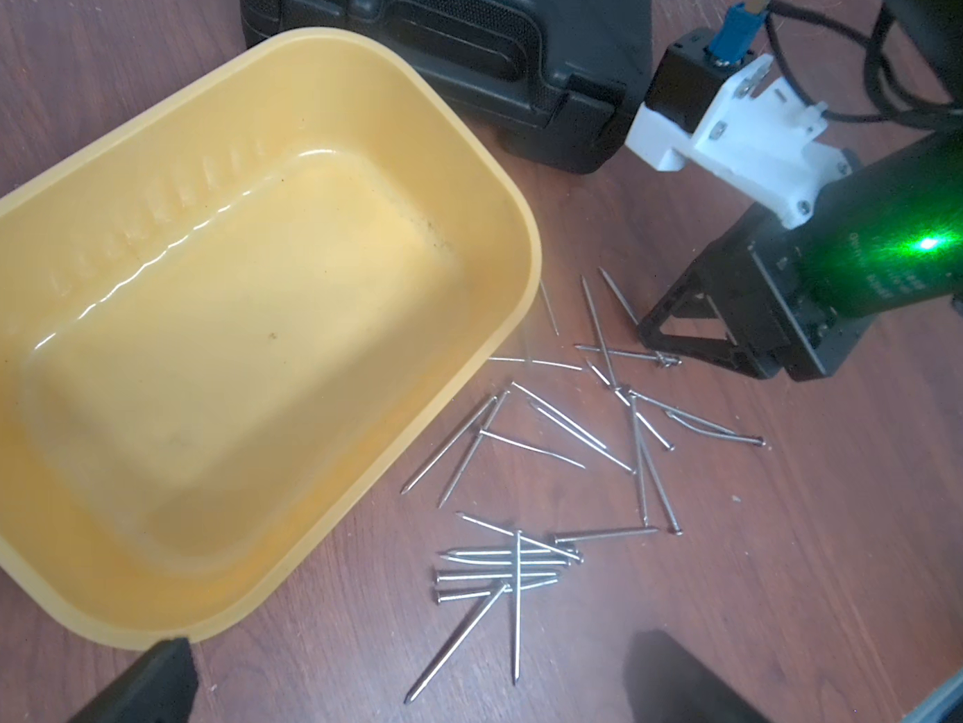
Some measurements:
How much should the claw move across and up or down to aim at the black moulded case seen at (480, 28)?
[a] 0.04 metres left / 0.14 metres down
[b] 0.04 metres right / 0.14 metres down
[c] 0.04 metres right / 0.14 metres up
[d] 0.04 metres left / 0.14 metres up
c

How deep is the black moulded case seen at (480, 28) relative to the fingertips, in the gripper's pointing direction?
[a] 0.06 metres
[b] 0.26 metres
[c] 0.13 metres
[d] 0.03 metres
b

